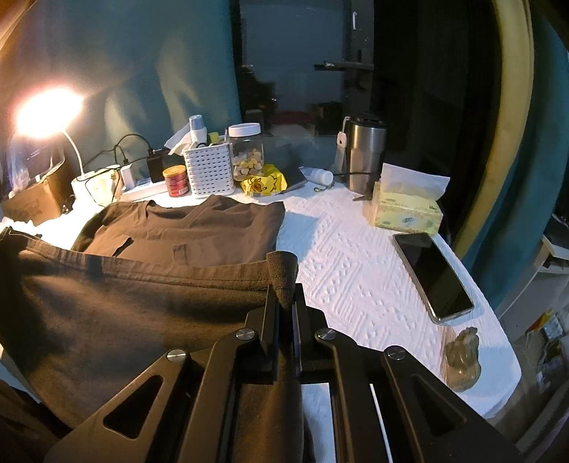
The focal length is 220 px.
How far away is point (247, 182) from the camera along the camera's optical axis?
43.9cm

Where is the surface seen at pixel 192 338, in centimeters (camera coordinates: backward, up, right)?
(-15.3, -8.5, -7.2)

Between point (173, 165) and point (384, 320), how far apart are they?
54.1 centimetres

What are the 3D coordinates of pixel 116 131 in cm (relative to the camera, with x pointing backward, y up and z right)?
(-41.8, 25.8, -43.6)

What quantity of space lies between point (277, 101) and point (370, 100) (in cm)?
23.9

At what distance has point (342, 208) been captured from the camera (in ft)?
1.37

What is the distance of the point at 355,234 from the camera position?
354mm

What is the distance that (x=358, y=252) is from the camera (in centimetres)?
32.1

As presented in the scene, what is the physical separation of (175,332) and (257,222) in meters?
0.23

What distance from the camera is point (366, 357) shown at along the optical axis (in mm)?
66

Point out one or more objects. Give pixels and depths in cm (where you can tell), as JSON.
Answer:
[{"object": "hem", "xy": [141, 277]}, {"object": "tissue box", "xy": [407, 207], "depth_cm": 32.6}]

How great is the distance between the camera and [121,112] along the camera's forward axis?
0.38 m

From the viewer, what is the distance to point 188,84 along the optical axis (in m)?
0.37

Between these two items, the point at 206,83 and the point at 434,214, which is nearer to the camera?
the point at 434,214

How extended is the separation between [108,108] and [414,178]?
0.68m

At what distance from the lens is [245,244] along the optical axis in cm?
32.7

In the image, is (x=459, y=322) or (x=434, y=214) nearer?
(x=459, y=322)

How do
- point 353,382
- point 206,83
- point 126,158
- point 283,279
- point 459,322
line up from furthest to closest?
point 126,158
point 206,83
point 459,322
point 283,279
point 353,382
